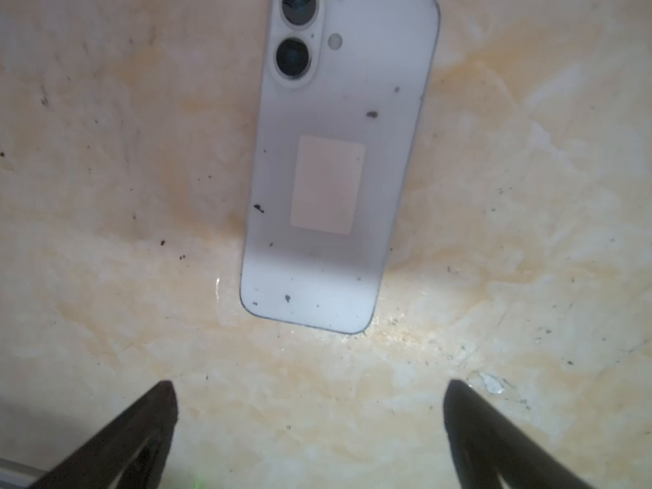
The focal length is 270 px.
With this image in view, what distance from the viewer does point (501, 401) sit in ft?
0.538

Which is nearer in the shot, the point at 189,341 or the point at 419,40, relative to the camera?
the point at 419,40

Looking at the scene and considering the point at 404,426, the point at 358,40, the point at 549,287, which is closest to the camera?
the point at 358,40

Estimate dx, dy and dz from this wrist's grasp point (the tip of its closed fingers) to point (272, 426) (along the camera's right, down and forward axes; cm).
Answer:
(-2.7, 5.6, 7.6)

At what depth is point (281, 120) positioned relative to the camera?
12.6 centimetres

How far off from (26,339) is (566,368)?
1.033ft

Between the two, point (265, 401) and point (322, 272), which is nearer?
point (322, 272)

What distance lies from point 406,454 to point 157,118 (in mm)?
227

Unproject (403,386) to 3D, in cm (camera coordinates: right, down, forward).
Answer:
(4.4, 7.7, 16.2)

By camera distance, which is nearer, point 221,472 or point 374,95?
point 374,95

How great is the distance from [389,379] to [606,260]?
0.122 m

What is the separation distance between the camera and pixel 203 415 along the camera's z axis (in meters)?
0.169

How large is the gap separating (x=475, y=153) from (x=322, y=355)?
12.5 centimetres

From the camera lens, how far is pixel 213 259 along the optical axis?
14.5 centimetres

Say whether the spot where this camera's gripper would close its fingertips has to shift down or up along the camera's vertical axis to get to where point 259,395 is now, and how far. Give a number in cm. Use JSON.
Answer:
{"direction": "down", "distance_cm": 3.6}

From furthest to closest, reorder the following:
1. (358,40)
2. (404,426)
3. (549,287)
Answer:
(404,426) > (549,287) > (358,40)

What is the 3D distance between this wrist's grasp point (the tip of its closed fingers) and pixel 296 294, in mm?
55

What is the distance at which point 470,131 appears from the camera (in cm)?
13.0

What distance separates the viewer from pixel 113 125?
0.425 ft

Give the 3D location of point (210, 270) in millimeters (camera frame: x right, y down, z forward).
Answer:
(-64, 13, 147)

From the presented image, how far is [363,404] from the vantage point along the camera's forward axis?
0.544 ft

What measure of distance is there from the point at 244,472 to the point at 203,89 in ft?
0.710

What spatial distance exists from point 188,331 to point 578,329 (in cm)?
21.2

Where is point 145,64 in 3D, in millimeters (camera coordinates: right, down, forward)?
(-85, -79, 123)

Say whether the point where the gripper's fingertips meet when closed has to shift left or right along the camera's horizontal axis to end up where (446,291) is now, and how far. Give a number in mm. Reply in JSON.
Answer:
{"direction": "right", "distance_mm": 69}

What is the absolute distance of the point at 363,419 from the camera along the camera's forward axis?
0.168 m

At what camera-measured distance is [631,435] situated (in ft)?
0.551
